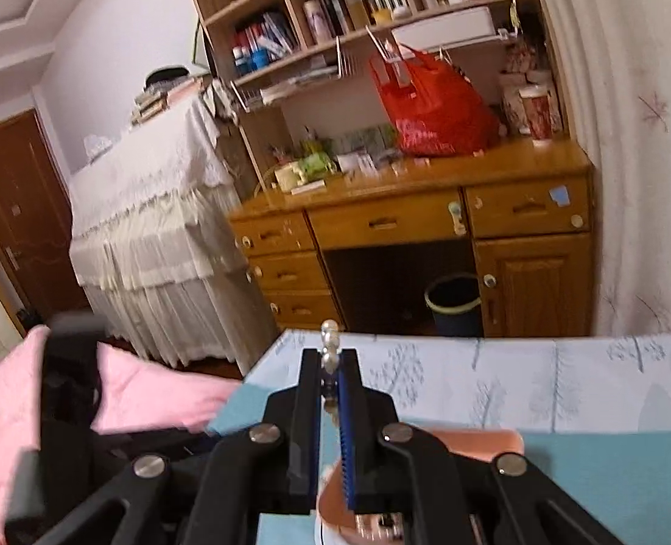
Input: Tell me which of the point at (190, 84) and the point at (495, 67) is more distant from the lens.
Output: point at (190, 84)
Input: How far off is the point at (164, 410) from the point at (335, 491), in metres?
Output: 0.59
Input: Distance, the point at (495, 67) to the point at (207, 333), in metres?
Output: 1.63
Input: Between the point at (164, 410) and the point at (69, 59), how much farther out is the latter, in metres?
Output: 1.24
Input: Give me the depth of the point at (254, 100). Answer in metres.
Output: 1.24
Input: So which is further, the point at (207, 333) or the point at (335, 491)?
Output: point at (207, 333)
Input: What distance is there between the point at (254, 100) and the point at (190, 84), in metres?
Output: 0.36
